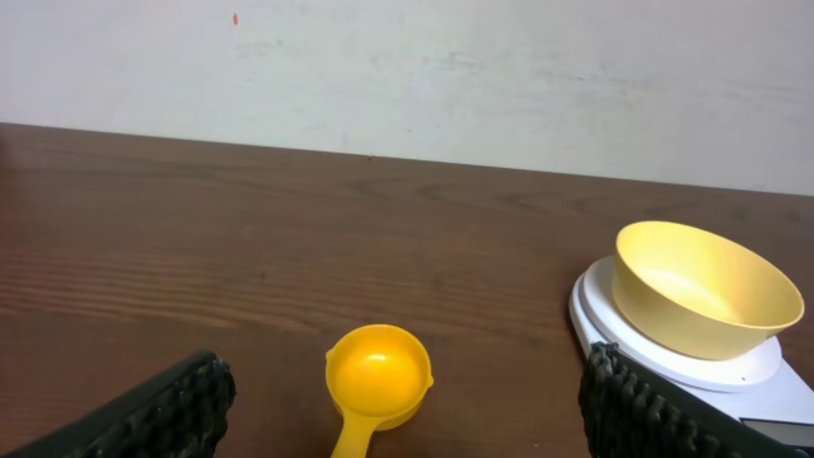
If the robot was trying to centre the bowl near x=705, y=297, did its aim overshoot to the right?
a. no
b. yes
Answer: a.
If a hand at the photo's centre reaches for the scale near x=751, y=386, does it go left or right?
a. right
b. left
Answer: a.
